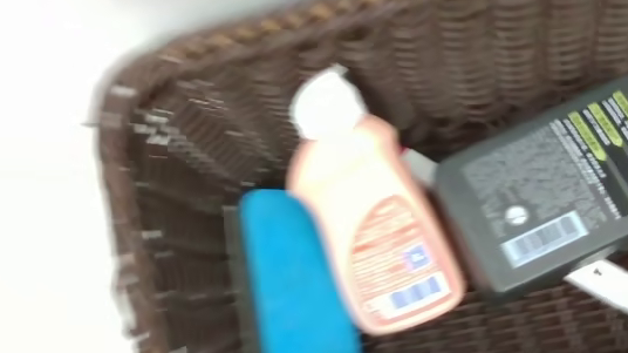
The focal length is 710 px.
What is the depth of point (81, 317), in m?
0.374
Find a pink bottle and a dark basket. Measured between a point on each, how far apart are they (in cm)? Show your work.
Pink bottle: at (397, 276), depth ~ 29.3 cm
Dark basket: at (459, 45), depth ~ 30.3 cm
Difference in the image plane ~ 10.1 cm
Depth difference = 30.3 - 29.3 = 1.0 cm
Straight-line distance = sqrt(difference in the image plane**2 + depth difference**2) = sqrt(10.1**2 + 1.0**2) = 10.1 cm
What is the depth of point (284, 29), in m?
0.273
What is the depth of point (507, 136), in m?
0.295
